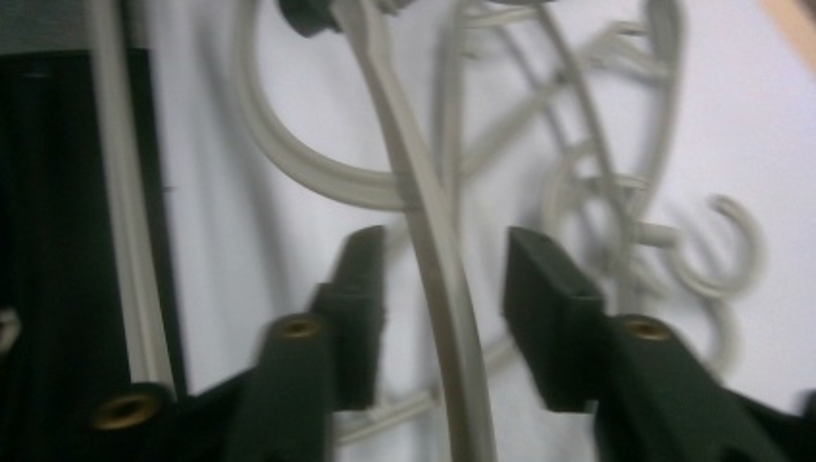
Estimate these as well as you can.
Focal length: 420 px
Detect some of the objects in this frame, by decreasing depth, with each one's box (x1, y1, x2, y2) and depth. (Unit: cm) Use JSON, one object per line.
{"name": "curved beige plastic hook", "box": [637, 196, 762, 300], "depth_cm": 23.4}
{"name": "curved beige plastic hook", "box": [702, 298, 741, 379], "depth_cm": 23.4}

